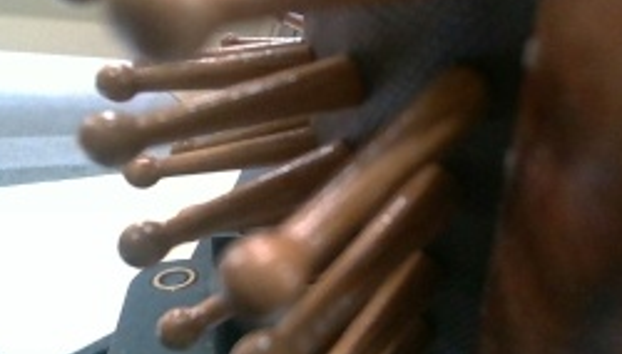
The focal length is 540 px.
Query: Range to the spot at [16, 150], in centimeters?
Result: about 155.2 centimeters
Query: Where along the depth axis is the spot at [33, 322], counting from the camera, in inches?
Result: about 12.3 inches
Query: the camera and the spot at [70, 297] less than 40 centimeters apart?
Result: yes
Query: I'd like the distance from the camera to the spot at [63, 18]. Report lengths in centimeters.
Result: about 139.9 centimeters
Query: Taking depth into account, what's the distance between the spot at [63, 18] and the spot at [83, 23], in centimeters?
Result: about 4.9 centimeters
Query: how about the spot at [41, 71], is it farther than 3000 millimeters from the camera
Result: no
